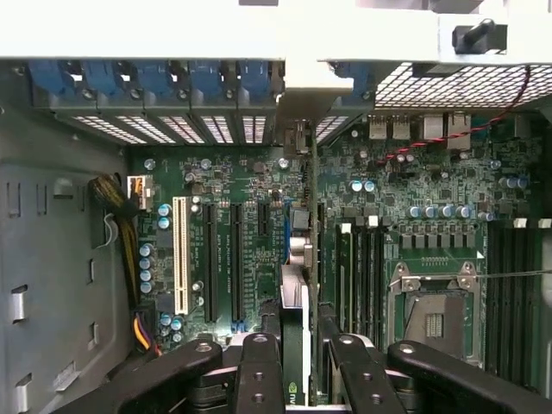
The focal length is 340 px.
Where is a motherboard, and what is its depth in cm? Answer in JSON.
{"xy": [407, 223], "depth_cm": 26.8}
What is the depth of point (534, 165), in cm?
27.4
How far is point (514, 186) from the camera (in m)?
0.265
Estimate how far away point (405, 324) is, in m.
0.270
